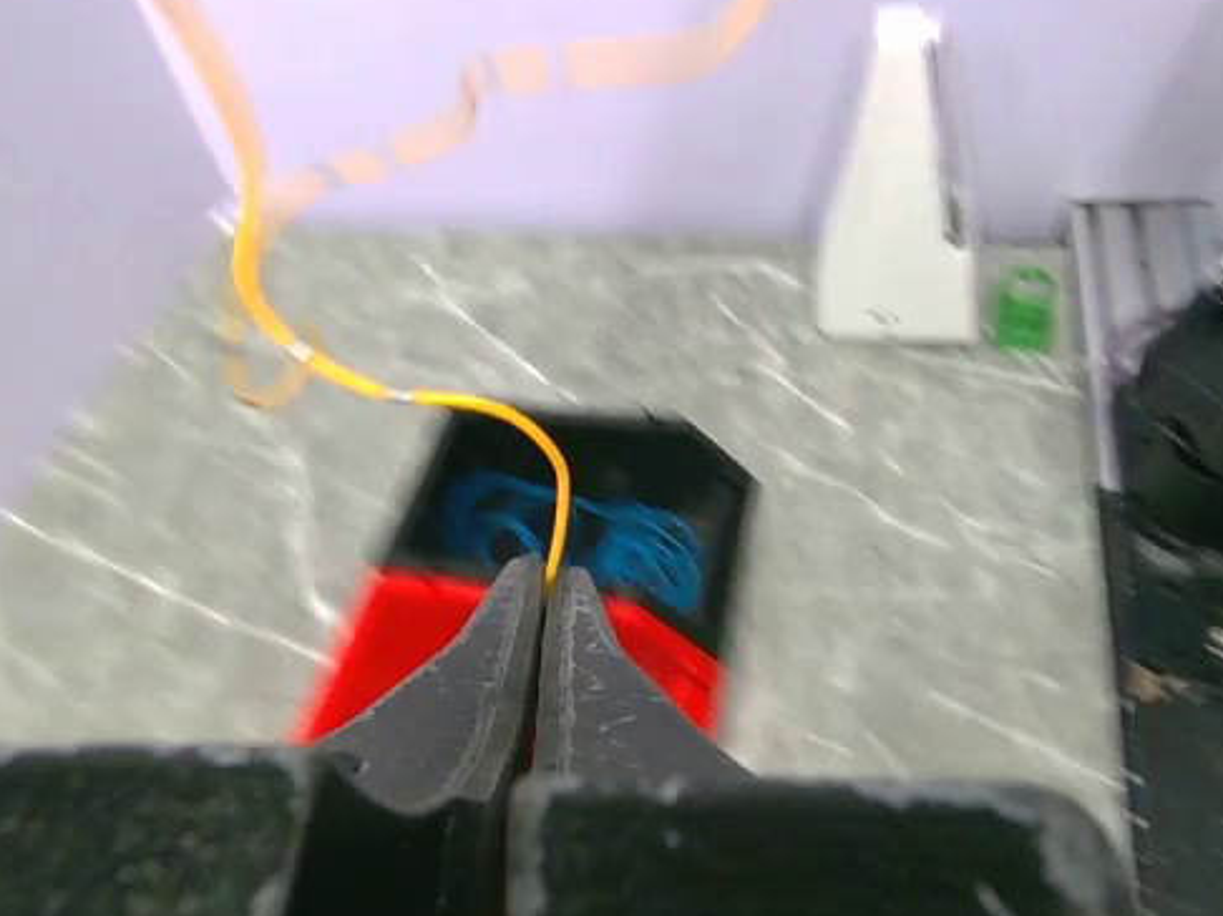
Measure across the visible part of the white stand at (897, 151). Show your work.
True size: about 20.5 cm
Edge pixels: (897, 8), (897, 340)
Size in pixels = 340 - 8 = 332 px
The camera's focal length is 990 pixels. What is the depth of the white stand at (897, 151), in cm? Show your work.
Distance = focal length * true size / size in pixels = 990 * 20.5 / 332 = 61.1 cm
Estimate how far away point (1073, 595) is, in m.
0.52
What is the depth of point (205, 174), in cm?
86.3
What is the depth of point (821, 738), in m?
0.49
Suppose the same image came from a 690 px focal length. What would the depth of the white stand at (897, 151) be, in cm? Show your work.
Distance = focal length * true size / size in pixels = 690 * 20.5 / 332 = 42.6 cm
